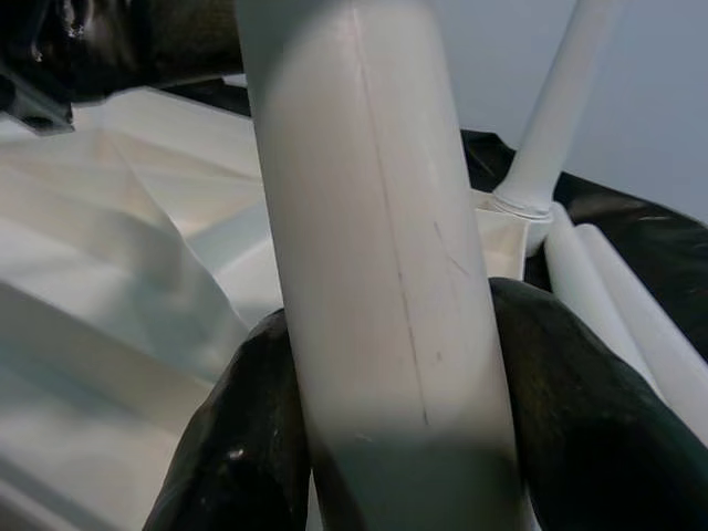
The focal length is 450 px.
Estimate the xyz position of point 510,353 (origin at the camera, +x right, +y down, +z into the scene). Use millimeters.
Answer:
(24, 15, 70)

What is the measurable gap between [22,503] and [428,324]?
5.00 inches

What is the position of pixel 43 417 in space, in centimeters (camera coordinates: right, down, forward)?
(-10.0, 5.1, 14.4)

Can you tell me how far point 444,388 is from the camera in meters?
0.065

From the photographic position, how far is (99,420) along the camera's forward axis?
0.148 metres

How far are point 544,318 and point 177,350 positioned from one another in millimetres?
155

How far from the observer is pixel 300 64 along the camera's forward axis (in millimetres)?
66

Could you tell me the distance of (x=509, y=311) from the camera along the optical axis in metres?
0.073

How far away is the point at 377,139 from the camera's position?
0.067 metres

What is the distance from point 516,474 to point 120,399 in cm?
13.9

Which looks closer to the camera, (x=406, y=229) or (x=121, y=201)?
(x=406, y=229)

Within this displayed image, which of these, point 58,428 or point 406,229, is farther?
point 58,428

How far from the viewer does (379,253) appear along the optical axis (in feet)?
0.219

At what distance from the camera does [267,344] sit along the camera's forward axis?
7.3 cm

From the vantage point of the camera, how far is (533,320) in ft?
0.226

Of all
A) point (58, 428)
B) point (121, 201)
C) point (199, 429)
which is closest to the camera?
point (199, 429)

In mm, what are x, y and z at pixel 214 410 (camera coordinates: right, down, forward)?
(-20, 21, 63)

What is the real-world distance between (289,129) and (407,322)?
0.034 metres

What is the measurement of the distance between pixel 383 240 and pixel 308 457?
3.6 centimetres

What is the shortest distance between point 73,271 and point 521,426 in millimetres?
221

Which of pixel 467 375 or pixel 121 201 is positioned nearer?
pixel 467 375

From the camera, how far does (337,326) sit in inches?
2.63

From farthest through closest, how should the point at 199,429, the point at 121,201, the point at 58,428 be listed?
the point at 121,201 → the point at 58,428 → the point at 199,429
